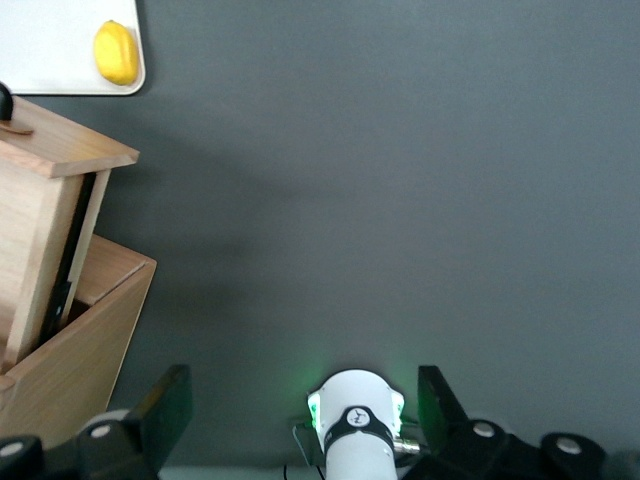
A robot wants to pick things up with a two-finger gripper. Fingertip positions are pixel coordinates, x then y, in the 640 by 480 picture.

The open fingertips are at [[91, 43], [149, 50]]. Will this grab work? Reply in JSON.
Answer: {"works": true}

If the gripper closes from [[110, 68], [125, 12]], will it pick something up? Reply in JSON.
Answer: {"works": false, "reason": "finger_hits_object"}

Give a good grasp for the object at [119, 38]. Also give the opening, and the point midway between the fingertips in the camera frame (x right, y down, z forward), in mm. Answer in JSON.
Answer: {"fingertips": [[89, 49], [152, 62]], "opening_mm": 89, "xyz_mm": [-296, -269, 555]}

